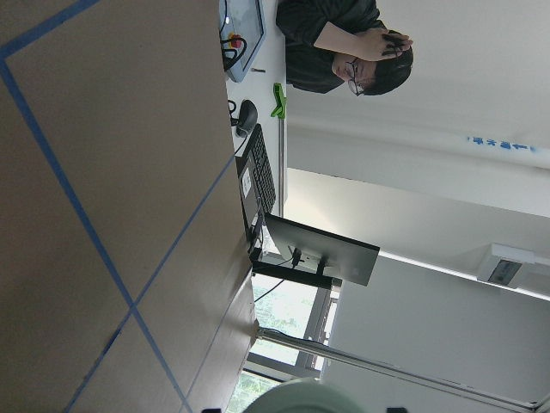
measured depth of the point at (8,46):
1.1 feet
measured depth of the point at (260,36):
3.5 feet
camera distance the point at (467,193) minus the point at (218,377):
4.0 feet
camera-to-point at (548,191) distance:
7.5 feet
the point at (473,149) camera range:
7.9 feet
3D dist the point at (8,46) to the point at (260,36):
2.7 feet
